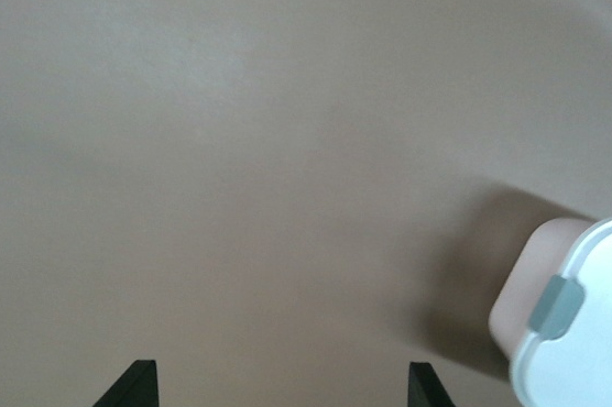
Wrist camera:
The side-to-side move that centers the gripper on the lid is 30.0 centimetres to the right.
Looking down the gripper's axis, the fingertips are behind the lid by 27.2 centimetres.
